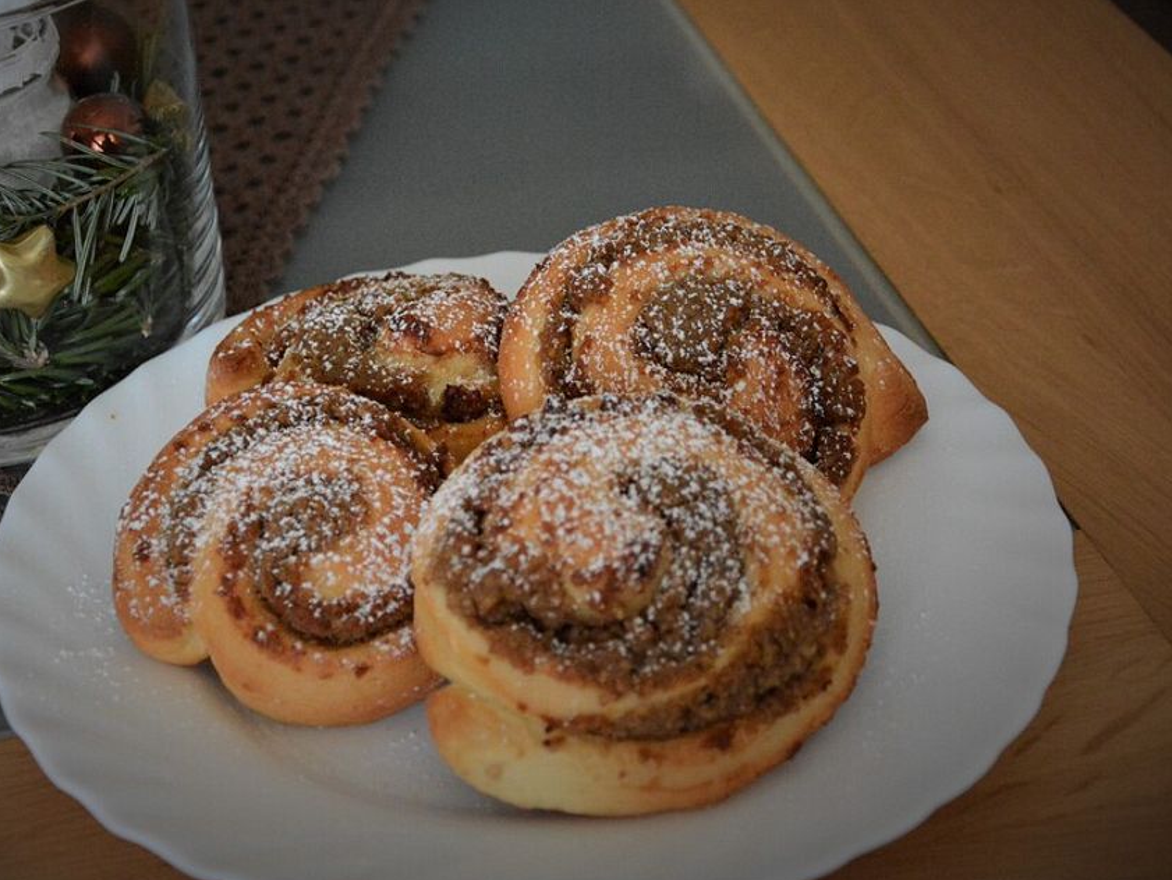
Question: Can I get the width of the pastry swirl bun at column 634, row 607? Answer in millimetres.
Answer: To fit around the pastry swirl bun at column 634, row 607, the fingers should spread 93 mm.

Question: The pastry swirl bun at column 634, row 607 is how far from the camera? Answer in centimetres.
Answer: The estimated depth of the pastry swirl bun at column 634, row 607 from the camera is 45.4 cm.

